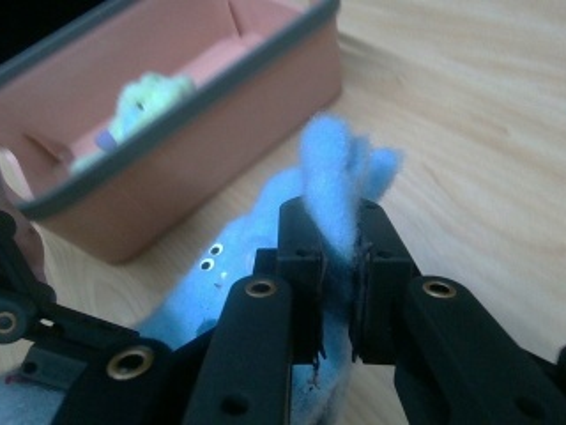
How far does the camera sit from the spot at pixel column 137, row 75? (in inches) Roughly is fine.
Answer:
15 in, roughly.
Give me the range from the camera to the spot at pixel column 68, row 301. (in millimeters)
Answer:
The depth is 278 mm.
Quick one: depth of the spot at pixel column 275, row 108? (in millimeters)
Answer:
I'd say 280 mm.
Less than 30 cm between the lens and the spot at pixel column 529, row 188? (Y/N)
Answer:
Y
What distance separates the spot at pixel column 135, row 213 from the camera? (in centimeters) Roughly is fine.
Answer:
The depth is 26 cm.
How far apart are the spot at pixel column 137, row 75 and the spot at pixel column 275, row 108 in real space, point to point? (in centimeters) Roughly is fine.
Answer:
About 19 cm apart.
